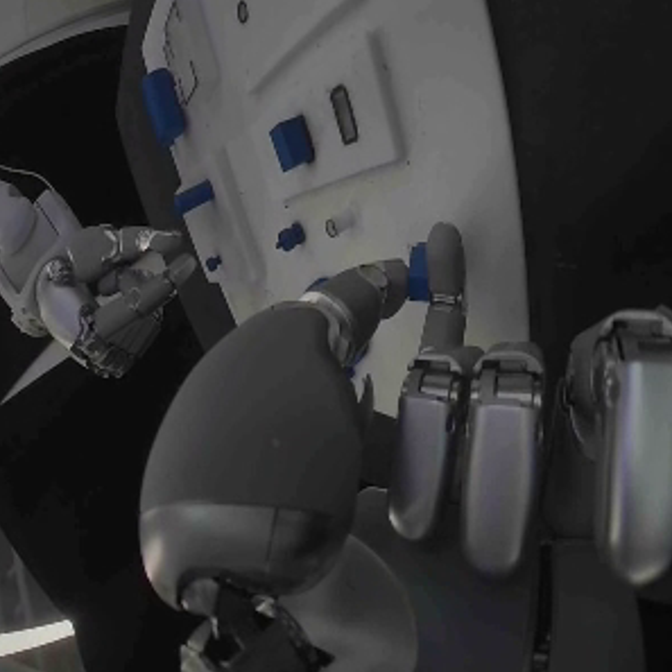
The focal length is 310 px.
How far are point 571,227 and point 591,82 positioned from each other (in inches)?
1.86

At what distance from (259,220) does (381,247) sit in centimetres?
13.0

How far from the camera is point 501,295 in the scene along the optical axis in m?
0.13

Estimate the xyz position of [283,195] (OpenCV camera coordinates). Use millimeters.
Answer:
(-37, -76, 202)

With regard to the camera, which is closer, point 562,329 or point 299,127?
point 562,329

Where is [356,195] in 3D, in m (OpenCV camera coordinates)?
(0.011, -0.064, 0.168)

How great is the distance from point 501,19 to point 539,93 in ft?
0.09

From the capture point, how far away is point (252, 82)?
17.3cm

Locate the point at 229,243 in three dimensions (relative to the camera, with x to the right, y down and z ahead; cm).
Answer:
(-10.4, -7.0, 28.6)

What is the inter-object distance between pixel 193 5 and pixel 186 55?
3.4 centimetres

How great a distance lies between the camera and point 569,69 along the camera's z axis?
0.238 ft

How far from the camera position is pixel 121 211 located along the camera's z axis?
1.19m

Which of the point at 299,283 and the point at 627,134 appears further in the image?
the point at 299,283

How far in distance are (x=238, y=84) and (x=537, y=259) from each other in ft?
0.72

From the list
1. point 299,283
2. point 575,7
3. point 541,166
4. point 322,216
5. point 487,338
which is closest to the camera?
point 575,7

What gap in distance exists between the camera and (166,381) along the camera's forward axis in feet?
4.28

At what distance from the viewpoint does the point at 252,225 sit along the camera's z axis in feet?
0.87

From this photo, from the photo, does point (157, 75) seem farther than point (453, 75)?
Yes

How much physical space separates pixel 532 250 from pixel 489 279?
0.077 feet

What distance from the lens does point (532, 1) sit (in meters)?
0.07

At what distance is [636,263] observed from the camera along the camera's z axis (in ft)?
0.27

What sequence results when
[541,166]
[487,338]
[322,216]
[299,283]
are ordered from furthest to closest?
[299,283] > [322,216] > [487,338] > [541,166]

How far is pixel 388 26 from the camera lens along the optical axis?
107 mm
